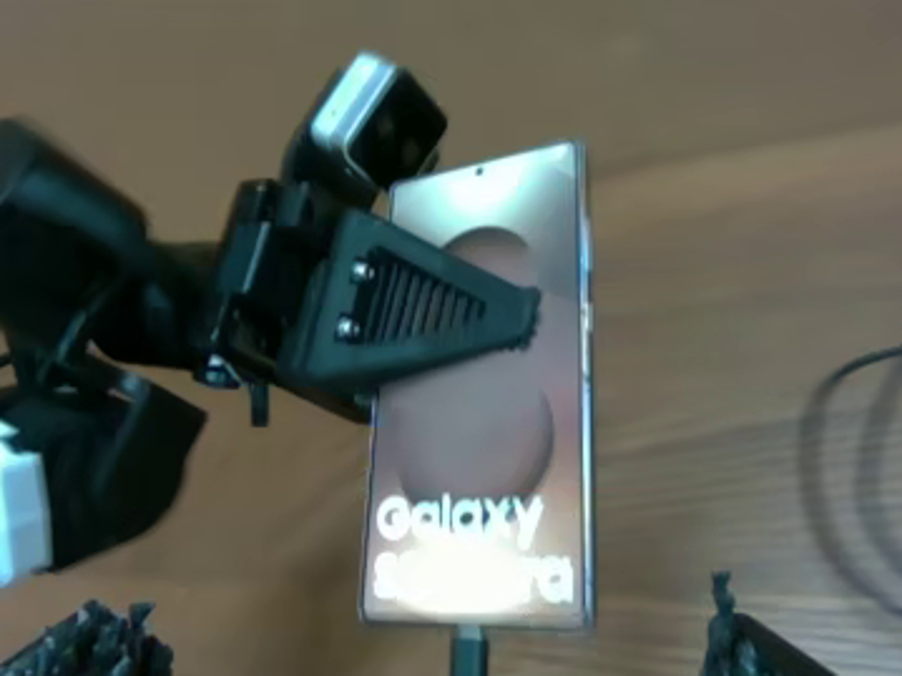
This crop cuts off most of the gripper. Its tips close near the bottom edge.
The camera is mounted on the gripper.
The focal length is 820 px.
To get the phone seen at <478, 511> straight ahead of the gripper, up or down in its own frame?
down
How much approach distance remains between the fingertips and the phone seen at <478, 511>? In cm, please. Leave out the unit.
13.9
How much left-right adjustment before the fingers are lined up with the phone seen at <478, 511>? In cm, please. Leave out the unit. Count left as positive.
-1.4
